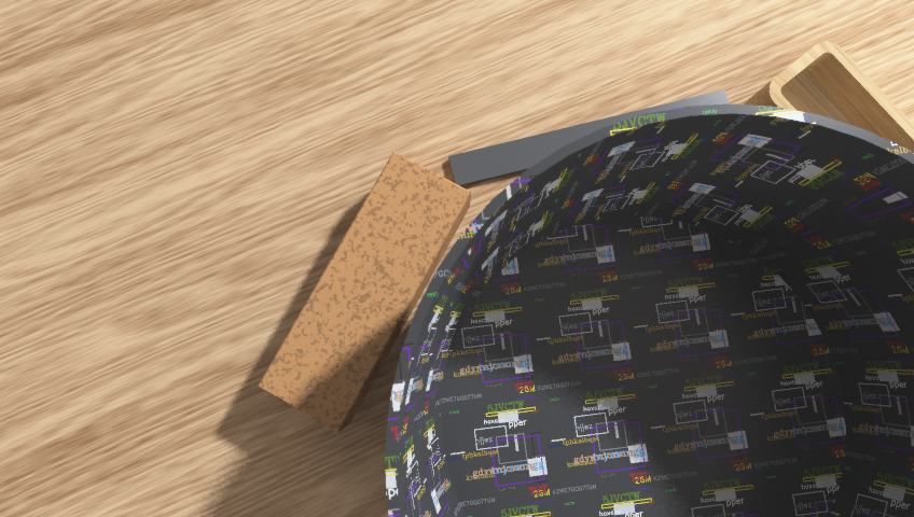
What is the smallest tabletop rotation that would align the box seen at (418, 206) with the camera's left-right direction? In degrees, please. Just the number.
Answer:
62
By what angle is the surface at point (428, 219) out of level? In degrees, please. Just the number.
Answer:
0
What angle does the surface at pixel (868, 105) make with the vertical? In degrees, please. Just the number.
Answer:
0
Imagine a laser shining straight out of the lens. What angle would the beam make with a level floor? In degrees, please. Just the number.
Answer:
82
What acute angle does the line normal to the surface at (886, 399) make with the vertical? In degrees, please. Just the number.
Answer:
82
